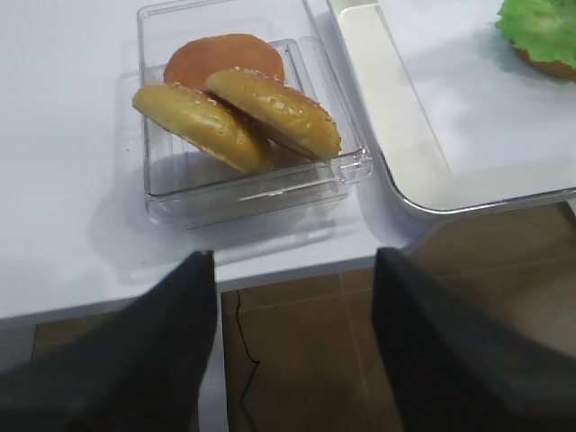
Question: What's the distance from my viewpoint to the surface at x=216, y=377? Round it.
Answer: 38 in

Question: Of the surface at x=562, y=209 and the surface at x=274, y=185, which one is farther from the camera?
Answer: the surface at x=562, y=209

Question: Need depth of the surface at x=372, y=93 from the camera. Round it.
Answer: 15 in

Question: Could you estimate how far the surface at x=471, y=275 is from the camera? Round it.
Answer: 44 in

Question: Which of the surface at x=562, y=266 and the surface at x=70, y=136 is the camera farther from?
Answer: the surface at x=562, y=266

